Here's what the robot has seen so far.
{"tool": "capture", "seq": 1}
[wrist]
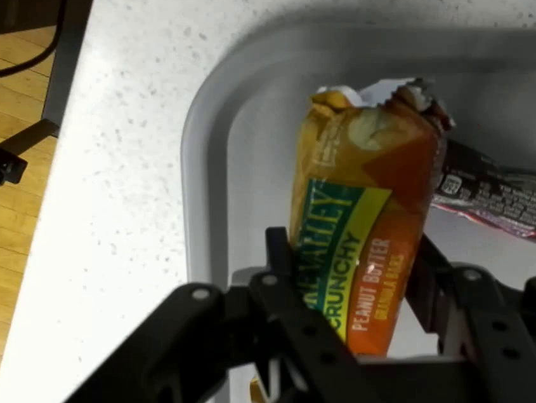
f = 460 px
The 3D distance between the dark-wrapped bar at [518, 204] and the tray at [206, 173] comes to 13.6 cm.
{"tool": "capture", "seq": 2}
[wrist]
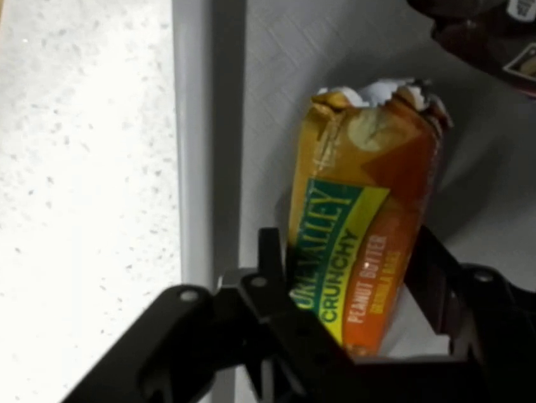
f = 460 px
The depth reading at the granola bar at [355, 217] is 14.4 cm.
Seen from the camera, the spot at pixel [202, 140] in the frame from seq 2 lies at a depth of 14.8 cm.
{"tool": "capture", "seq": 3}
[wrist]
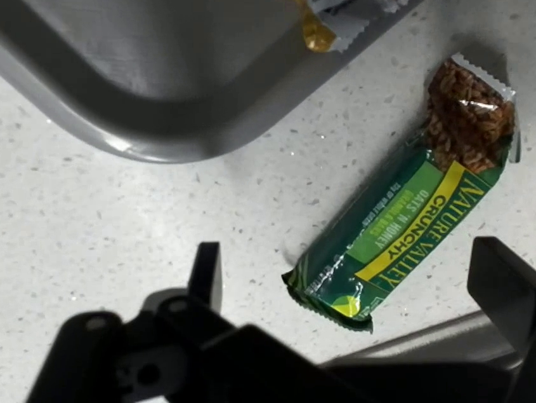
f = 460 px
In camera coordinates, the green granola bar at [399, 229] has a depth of 20.6 cm.
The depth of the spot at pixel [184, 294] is 11.7 cm.
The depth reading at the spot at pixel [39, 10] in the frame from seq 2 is 15.1 cm.
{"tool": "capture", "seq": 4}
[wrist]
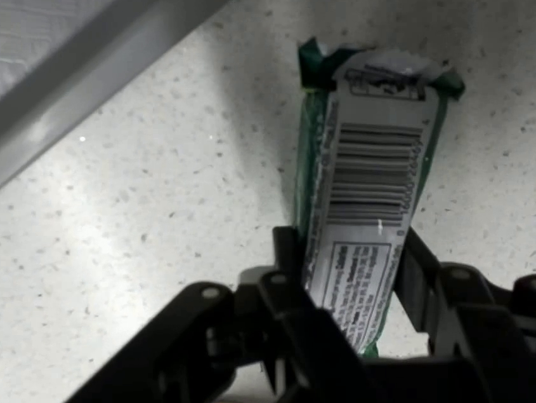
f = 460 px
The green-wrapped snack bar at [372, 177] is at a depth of 13.7 cm.
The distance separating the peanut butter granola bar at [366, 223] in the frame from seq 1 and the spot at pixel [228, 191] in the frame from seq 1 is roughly 9.9 cm.
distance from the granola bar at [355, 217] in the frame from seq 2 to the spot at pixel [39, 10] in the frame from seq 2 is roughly 12.3 cm
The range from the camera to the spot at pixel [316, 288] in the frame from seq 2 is 15.5 cm.
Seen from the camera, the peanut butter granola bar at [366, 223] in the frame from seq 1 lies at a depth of 13.9 cm.
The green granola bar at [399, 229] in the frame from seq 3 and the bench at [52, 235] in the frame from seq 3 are 15.5 cm apart.
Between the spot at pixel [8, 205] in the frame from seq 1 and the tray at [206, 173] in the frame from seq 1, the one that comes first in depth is the tray at [206, 173] in the frame from seq 1.
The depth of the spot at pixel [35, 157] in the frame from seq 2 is 17.3 cm.
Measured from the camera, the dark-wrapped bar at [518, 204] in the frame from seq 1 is 20.3 cm away.
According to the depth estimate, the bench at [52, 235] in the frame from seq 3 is 20.5 cm from the camera.
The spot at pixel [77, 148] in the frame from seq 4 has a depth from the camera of 16.4 cm.
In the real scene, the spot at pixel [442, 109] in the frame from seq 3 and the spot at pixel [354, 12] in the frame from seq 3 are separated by 6.3 cm, point to point.
